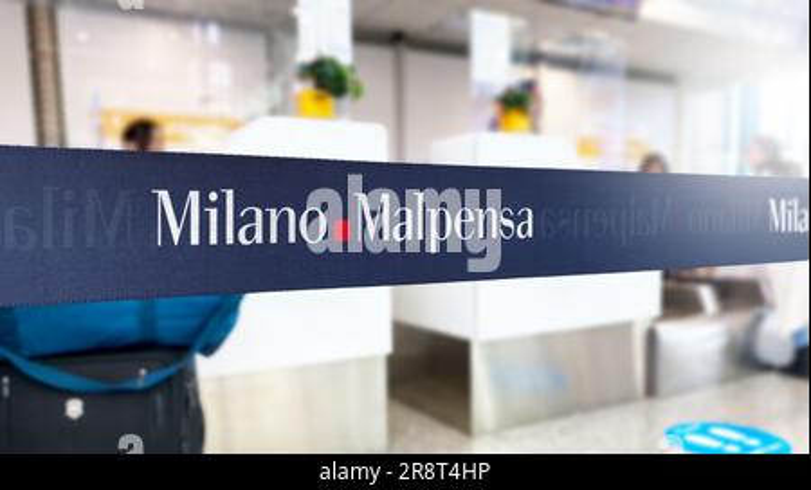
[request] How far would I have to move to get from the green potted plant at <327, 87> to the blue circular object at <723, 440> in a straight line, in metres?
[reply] 1.859 metres
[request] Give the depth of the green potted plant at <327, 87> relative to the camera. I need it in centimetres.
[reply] 288.3 centimetres
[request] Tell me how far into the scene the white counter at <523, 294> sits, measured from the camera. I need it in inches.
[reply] 129.8 inches
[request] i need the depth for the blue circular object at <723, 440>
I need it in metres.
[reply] 2.308 metres
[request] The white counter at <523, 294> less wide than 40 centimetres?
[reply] No
